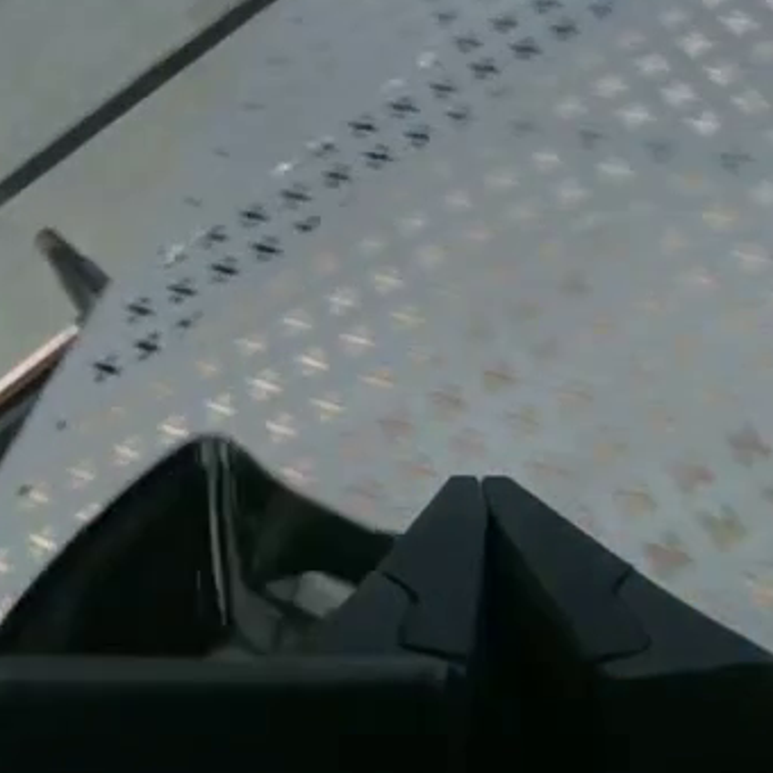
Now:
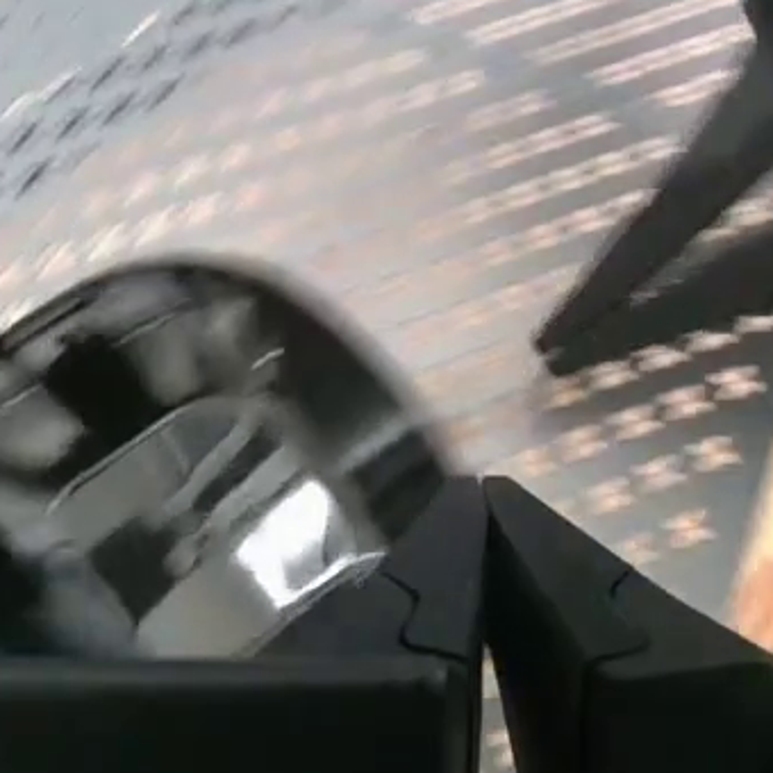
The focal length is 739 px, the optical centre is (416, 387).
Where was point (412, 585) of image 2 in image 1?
on the gripper
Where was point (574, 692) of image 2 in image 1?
on the gripper
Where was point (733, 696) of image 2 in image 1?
on the gripper
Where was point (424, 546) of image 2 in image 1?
on the gripper
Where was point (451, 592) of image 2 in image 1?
on the gripper
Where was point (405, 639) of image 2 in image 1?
on the gripper
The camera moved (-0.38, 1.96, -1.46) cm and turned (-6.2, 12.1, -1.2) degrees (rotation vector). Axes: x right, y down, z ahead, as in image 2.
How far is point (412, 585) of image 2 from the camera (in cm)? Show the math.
In image 1: it moves with the camera, so can't triangulate
Depth by eye ≈ 7.1 cm
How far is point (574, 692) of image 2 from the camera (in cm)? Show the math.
In image 1: it moves with the camera, so can't triangulate
Depth by eye ≈ 6.4 cm
